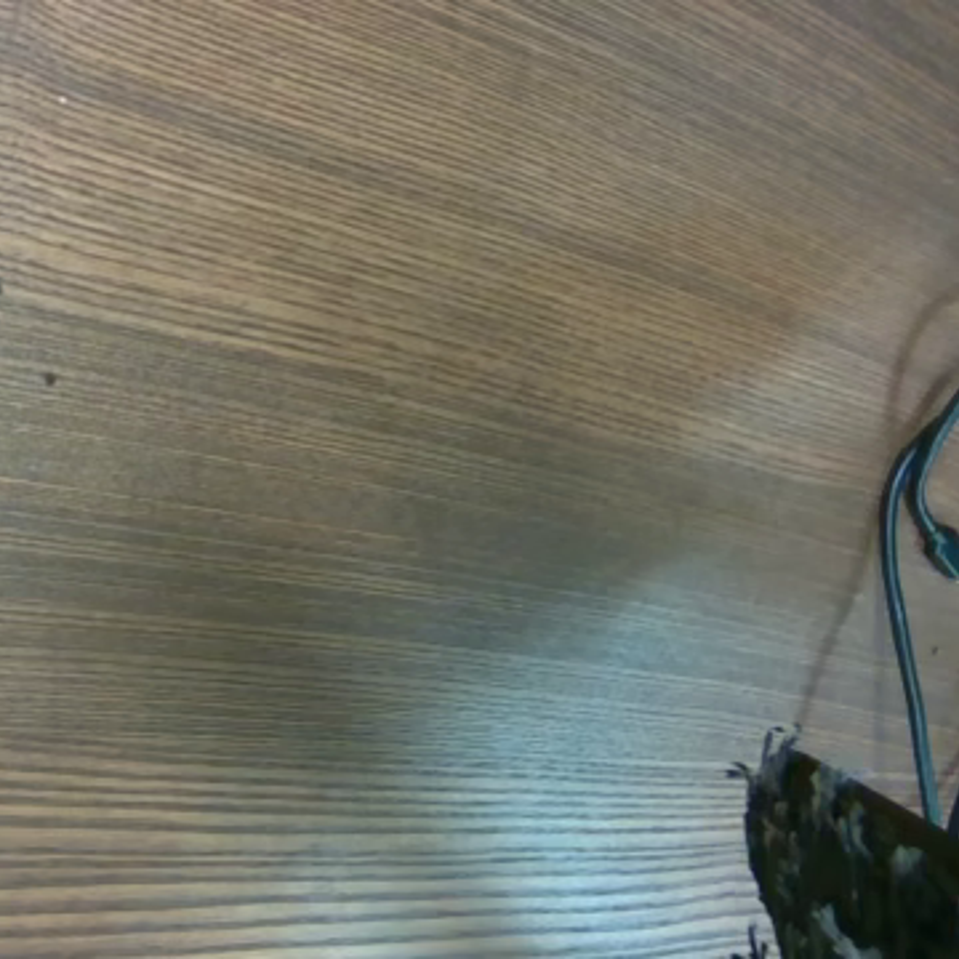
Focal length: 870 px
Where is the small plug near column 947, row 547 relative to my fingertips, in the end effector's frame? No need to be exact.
25 cm right, then 11 cm down, then 24 cm forward.

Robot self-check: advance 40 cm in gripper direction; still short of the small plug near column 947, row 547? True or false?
False.

